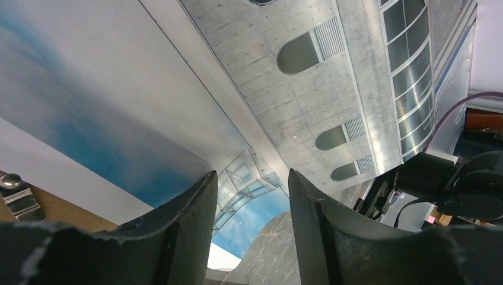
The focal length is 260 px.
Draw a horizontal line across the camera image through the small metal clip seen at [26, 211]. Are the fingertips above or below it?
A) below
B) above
B
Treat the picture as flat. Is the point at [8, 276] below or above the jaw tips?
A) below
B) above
A
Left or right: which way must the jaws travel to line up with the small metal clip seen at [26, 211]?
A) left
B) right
A
